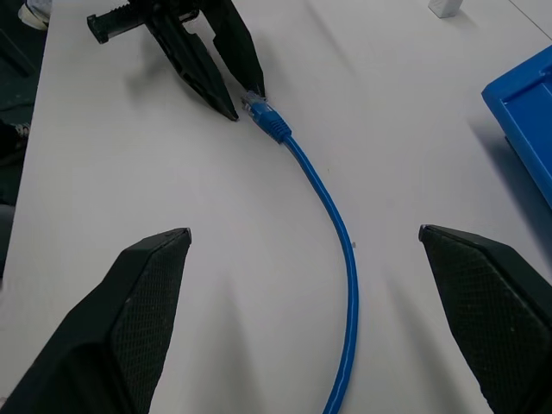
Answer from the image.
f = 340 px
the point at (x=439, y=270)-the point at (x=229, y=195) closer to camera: point at (x=439, y=270)
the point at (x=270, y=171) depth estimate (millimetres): 202
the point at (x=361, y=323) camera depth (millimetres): 159
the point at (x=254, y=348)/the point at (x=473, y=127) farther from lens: point at (x=473, y=127)
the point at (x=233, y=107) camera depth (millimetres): 219
